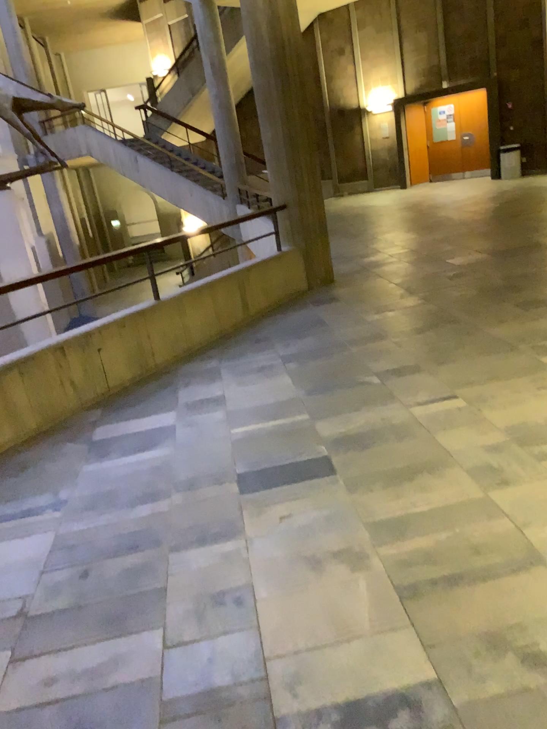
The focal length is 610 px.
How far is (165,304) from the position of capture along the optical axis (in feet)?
15.4

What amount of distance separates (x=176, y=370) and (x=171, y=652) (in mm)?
2810

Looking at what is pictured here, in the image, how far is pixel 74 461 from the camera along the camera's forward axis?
330cm

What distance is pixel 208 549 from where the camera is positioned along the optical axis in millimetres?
2330

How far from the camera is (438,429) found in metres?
2.93

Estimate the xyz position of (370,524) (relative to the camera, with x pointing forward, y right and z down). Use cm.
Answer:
(231, 37, 64)

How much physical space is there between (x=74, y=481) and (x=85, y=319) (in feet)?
4.90

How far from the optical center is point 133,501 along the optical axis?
277 cm

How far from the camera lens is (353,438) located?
3002mm

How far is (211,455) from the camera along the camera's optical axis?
10.2ft

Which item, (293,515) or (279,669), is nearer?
(279,669)

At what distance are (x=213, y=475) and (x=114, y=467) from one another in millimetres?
595

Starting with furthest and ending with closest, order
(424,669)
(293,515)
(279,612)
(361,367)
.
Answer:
(361,367) → (293,515) → (279,612) → (424,669)

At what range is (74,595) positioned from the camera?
86.3 inches

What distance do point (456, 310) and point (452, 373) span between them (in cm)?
129

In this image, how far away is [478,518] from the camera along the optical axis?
2232 millimetres

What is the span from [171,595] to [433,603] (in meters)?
0.88

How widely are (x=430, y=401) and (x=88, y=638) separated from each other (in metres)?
2.04

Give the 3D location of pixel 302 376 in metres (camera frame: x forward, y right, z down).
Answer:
(3.93, 0.19, 0.13)

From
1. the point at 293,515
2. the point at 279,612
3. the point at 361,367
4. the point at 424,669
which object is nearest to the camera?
the point at 424,669

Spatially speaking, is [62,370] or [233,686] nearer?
[233,686]

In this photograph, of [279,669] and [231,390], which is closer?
[279,669]

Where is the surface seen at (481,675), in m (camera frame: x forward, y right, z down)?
(1.60, 0.55, 0.84)
